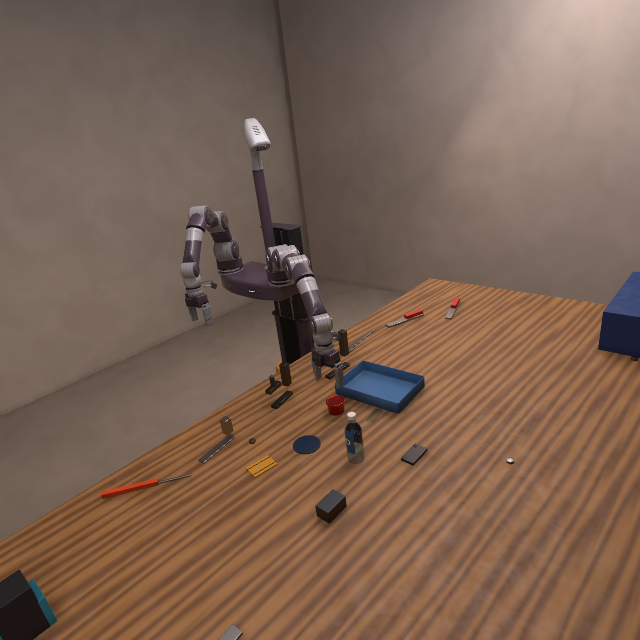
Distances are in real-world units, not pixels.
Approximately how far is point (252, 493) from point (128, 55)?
150.32 inches

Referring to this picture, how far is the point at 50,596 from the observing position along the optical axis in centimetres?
123.1

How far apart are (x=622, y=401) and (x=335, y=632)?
1.293 meters

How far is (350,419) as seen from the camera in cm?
150.0

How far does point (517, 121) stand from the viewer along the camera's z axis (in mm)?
3643

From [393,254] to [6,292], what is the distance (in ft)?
11.208

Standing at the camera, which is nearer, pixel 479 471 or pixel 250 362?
pixel 479 471

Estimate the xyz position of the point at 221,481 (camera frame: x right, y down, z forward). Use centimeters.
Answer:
(-32.4, 53.1, 155.4)

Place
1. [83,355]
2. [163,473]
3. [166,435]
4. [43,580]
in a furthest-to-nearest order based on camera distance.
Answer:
[83,355] > [166,435] > [163,473] > [43,580]

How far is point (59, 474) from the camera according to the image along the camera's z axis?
2914 mm

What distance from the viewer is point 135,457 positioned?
298.2cm

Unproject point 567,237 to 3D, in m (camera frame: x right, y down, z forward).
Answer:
(1.943, -0.648, 3.714)

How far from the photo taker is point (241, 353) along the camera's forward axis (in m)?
4.151

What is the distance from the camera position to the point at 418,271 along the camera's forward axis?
187.61 inches

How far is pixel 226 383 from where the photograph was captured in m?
3.701

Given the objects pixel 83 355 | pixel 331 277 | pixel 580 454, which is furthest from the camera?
pixel 331 277

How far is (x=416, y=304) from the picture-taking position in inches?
106.91

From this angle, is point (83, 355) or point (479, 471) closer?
point (479, 471)

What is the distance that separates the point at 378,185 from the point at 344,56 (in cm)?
121.3

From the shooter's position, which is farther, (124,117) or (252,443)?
(124,117)

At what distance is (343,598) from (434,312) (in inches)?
67.44

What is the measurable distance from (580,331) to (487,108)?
7.634 ft

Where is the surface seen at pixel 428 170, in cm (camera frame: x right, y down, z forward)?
(98.3, -135.4, 428.5)
